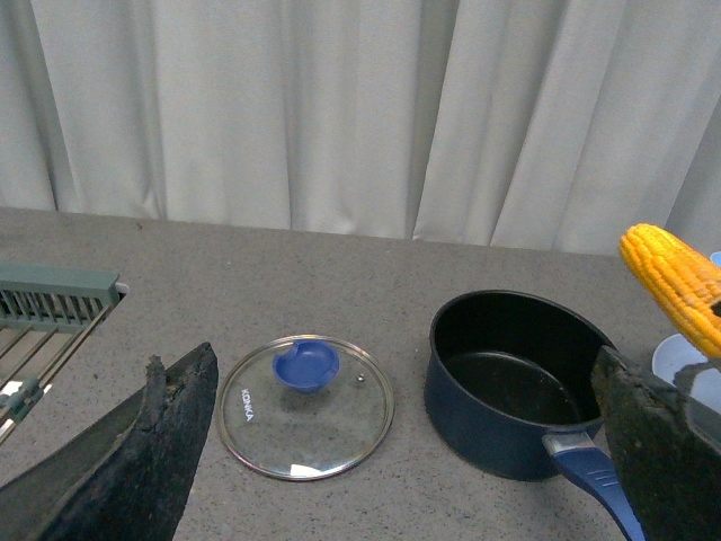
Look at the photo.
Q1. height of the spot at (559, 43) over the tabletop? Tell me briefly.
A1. Its height is 298 mm.

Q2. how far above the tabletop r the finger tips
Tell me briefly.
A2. I'd estimate 282 mm.

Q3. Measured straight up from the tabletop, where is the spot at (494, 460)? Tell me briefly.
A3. Its height is 22 mm.

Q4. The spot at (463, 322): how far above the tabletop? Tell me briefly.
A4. Its height is 56 mm.

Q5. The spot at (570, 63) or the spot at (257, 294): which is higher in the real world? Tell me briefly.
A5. It's the spot at (570, 63).

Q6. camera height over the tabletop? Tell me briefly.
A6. It's 353 mm up.

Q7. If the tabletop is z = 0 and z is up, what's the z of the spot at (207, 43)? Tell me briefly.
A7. Its height is 269 mm.

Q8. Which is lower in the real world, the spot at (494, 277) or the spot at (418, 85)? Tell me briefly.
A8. The spot at (494, 277) is lower.

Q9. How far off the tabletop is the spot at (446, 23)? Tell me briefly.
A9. Its height is 309 mm.

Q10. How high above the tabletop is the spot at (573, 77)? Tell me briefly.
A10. It's 261 mm up.

